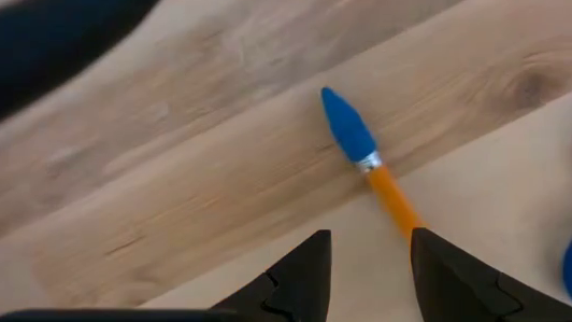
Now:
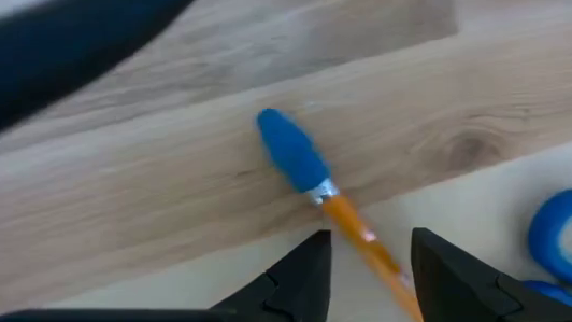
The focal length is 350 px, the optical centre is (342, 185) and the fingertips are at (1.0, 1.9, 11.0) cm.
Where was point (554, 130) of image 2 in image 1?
out of view
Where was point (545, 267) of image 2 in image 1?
out of view
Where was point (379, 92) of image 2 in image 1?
[436, 50]
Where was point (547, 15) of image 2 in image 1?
out of view
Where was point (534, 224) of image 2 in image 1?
out of view
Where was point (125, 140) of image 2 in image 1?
[224, 138]
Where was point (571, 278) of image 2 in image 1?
out of view
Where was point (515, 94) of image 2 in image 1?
[570, 23]
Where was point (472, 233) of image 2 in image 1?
[537, 172]
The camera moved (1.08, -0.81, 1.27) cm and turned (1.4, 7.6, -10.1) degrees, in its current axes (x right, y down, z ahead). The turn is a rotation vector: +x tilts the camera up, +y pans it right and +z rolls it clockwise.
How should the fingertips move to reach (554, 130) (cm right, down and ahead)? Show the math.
Same point in image 1: out of view, so can't triangulate
Depth ≈ 11.7 cm
Right of the camera = (x - centre x) * depth / focal length = (554 - 342) * 11.7 / 350 = 7.1 cm
Down from the camera = (y - centre y) * depth / focal length = (130 - 185) * 11.7 / 350 = -1.8 cm
Offset = (right, down, depth) - fingertips = (7.1, -1.8, 11.7) - (1.0, 1.9, 11.0) = (6.1, -3.7, 0.7) cm
If I closed now, would that point be between the fingertips? no
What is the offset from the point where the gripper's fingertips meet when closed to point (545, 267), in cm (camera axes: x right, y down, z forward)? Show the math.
Same point in image 1: out of view, so can't triangulate
Depth ≈ 11.7 cm
Right of the camera = (x - centre x) * depth / focal length = (545 - 342) * 11.7 / 350 = 6.8 cm
Down from the camera = (y - centre y) * depth / focal length = (267 - 185) * 11.7 / 350 = 2.7 cm
Offset = (right, down, depth) - fingertips = (6.8, 2.7, 11.7) - (1.0, 1.9, 11.0) = (5.8, 0.8, 0.7) cm
If I closed now, would that point be between the fingertips? no
